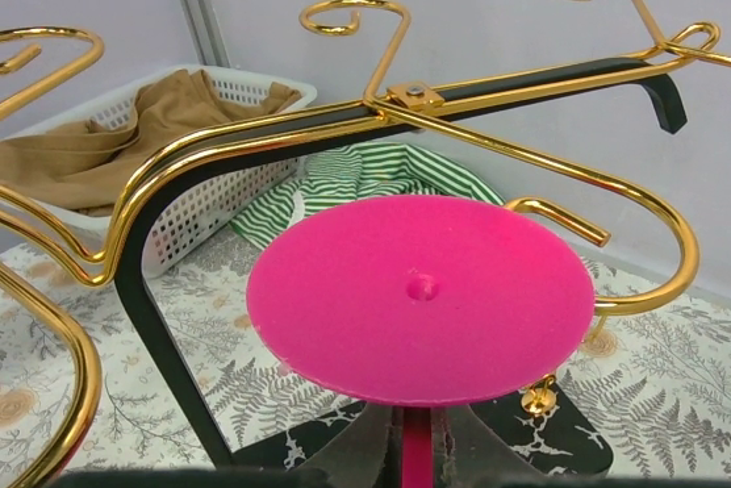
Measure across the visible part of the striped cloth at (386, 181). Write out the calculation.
Real span ≈ 27.2 cm
Endpoints: (245, 208), (463, 167)
Span in the image = sqrt((463 - 245)^2 + (208 - 167)^2) = 222 px
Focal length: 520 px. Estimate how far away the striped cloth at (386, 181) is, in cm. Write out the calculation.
Distance from the camera = focal length * real span / span in the image = 520 * 27.2 / 222 = 63.7 cm
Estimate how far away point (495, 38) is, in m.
0.512
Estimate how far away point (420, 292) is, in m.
0.116
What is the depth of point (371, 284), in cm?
11.3
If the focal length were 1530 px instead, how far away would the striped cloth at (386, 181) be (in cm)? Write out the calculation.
Distance from the camera = focal length * real span / span in the image = 1530 * 27.2 / 222 = 187.5 cm
